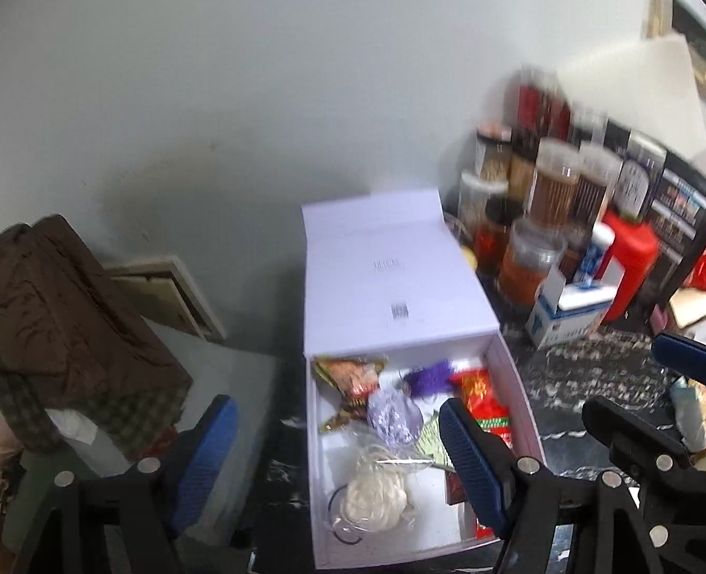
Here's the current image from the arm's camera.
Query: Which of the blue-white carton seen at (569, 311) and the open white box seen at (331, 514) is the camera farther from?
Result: blue-white carton
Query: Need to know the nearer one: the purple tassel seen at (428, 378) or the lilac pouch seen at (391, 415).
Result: lilac pouch
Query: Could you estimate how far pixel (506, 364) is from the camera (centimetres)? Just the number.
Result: 32.0
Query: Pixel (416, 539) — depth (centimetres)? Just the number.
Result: 23.8
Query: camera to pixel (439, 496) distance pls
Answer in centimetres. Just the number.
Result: 26.7
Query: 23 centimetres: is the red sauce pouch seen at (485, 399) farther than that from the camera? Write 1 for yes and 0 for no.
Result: 1
